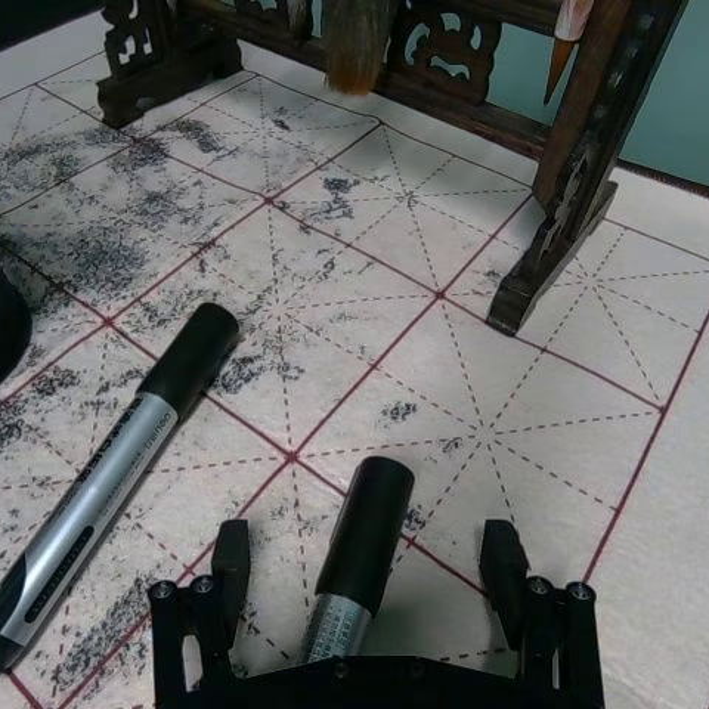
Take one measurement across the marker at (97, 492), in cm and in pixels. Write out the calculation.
True size: about 1.6 cm
Edge pixels: (77, 478), (119, 508)
Size in the image = sqrt((119 - 77)^2 + (508 - 478)^2) = 52 px
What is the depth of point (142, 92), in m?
0.333
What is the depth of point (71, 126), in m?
0.332
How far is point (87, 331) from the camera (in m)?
0.236
